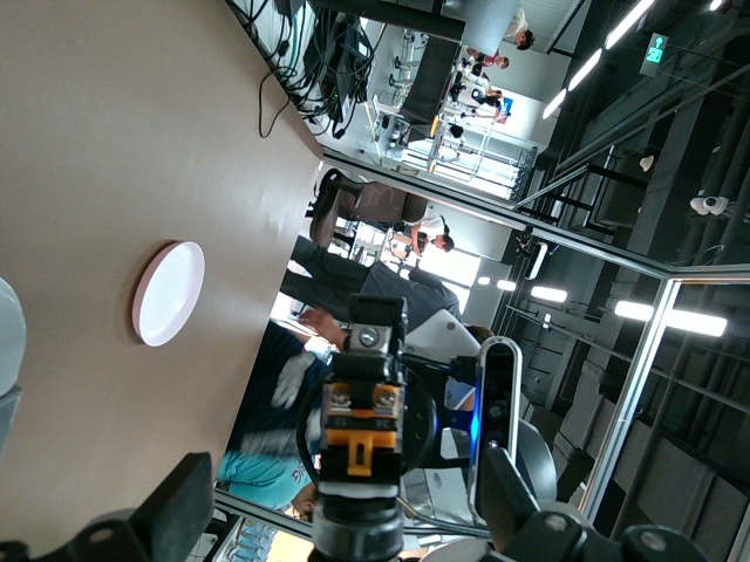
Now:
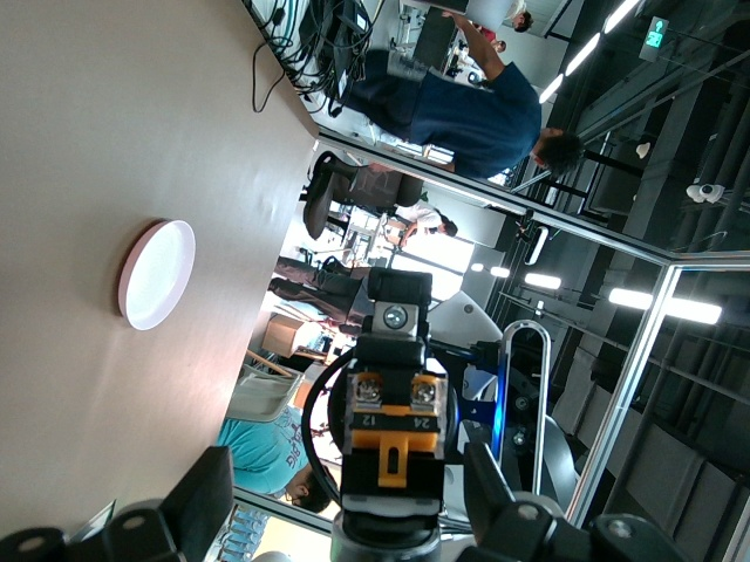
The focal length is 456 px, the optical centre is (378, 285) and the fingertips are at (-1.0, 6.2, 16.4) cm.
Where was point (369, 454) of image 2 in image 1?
[341, 449]
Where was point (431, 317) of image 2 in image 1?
[415, 334]
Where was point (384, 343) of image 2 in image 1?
[356, 359]
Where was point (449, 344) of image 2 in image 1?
[428, 359]
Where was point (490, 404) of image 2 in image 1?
[469, 413]
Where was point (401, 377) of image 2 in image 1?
[366, 386]
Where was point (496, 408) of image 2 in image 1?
[473, 416]
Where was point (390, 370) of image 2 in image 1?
[358, 381]
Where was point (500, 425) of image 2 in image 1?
[477, 432]
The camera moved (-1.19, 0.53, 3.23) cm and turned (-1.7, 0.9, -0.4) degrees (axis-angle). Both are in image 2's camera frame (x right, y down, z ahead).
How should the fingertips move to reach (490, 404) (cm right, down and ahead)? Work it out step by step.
Match in image 1: (469, 413)
Lens distortion: small
Without the rotation = (469, 413) rotated by (1.7, -0.9, 0.4) degrees = (460, 399)
Disparity in x = 460 − 490 = -30 px
Pixels from centre = 460 − 378 = 82 px
Depth = (focal length × move right − pixels from centre × move ahead) ÷ disparity = (456 × (-1.19) − 82 × 3.23) ÷ (-30) = (-542.64 − 264.86) ÷ (-30) = -807.5 ÷ (-30) = 26.9 cm
Right of the camera = (x − centre x) × depth ÷ focal length = (490 − 378) × 26.9 ÷ 456 = 6.6 cm
Down from the camera = (y − centre y) × depth ÷ focal length = (404 − 285) × 26.9 ÷ 456 = 7.0 cm
From the fingertips = (right, down, depth) − fingertips = (6.6, 7.0, 26.9) − (-1.0, 6.2, 16.4) = (7.6, 0.8, 10.5) cm
Between the fingers? no
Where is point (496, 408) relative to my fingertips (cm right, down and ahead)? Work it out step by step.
Match in image 1: (473, 416)
Lens distortion: small
Without the rotation = (473, 416) rotated by (1.7, -0.9, 0.4) degrees = (464, 402)
Disparity in x = 464 − 496 = -32 px
Pixels from centre = 464 − 378 = 86 px
Depth = (focal length × move right − pixels from centre × move ahead) ÷ disparity = (456 × (-1.19) − 86 × 3.23) ÷ (-32) = (-542.64 − 277.78) ÷ (-32) = -820.42 ÷ (-32) = 25.6 cm
Right of the camera = (x − centre x) × depth ÷ focal length = (496 − 378) × 25.6 ÷ 456 = 6.6 cm
Down from the camera = (y − centre y) × depth ÷ focal length = (408 − 285) × 25.6 ÷ 456 = 6.9 cm
From the fingertips = (right, down, depth) − fingertips = (6.6, 6.9, 25.6) − (-1.0, 6.2, 16.4) = (7.6, 0.7, 9.2) cm
Between the fingers? no
